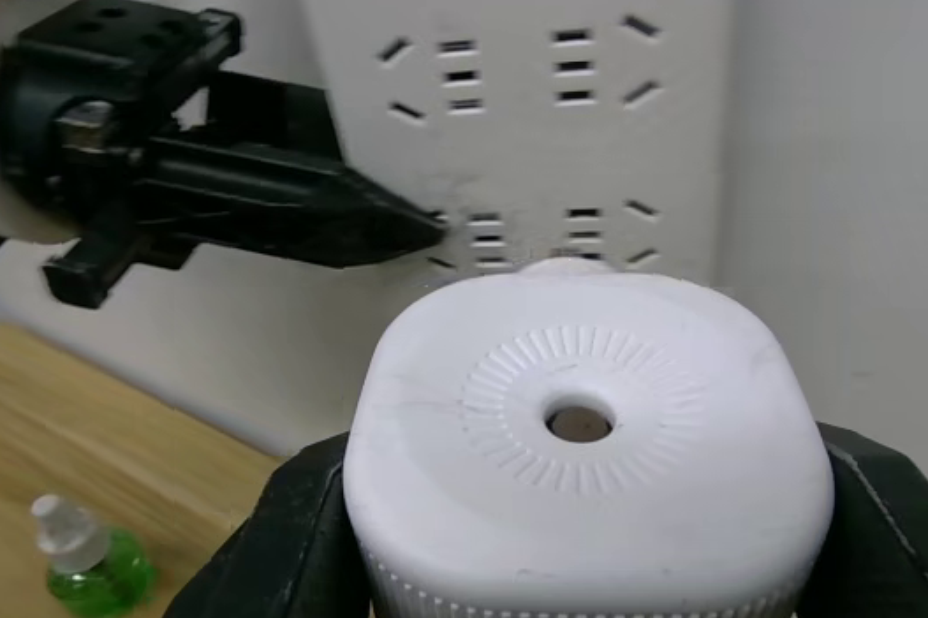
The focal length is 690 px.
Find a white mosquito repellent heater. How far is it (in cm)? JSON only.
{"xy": [583, 458], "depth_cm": 7.8}
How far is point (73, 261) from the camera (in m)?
0.162
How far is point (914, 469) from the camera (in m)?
0.077
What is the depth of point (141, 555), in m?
0.386
